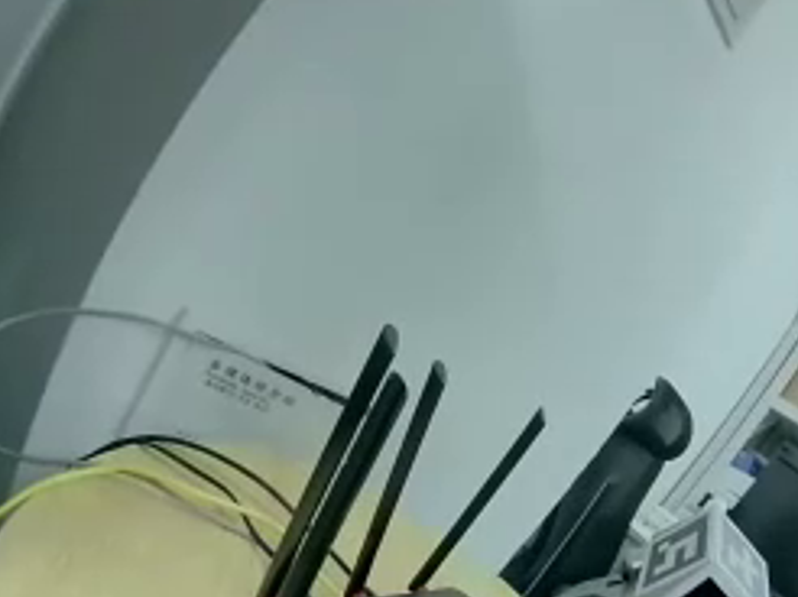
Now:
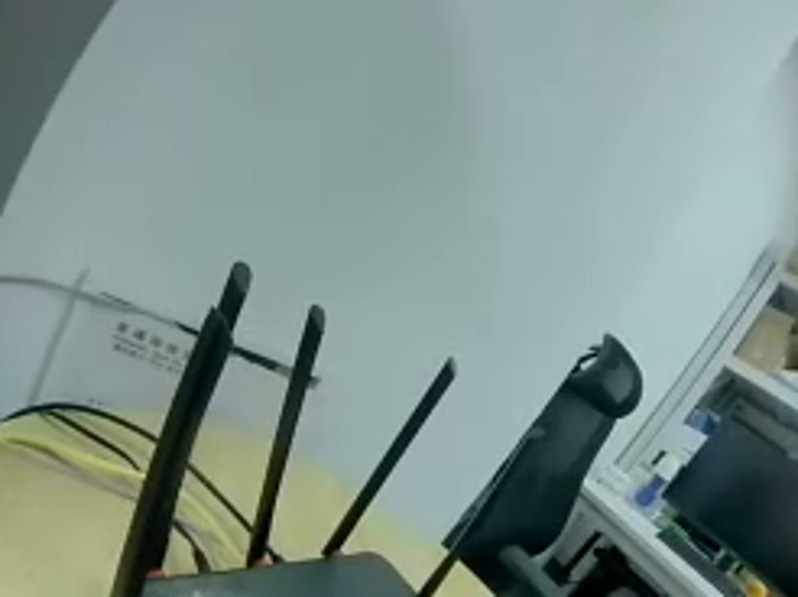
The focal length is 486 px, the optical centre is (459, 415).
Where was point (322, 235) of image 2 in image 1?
[404, 283]
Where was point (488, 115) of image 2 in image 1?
[559, 171]
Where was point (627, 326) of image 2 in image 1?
[679, 369]
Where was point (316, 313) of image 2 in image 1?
[438, 368]
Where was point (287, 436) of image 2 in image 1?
[399, 482]
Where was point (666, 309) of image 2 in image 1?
[716, 353]
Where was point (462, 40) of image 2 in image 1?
[538, 101]
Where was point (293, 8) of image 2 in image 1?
[386, 69]
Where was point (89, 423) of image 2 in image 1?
[188, 456]
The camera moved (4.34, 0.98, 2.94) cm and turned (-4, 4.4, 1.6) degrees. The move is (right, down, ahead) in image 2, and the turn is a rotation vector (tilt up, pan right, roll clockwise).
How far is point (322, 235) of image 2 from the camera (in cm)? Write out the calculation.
In image 1: (404, 283)
Lens distortion: too large to triangulate
Estimated depth ~ 54.4 cm
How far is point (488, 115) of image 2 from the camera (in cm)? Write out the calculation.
In image 1: (559, 171)
Lens distortion: too large to triangulate
Estimated depth ~ 57.8 cm
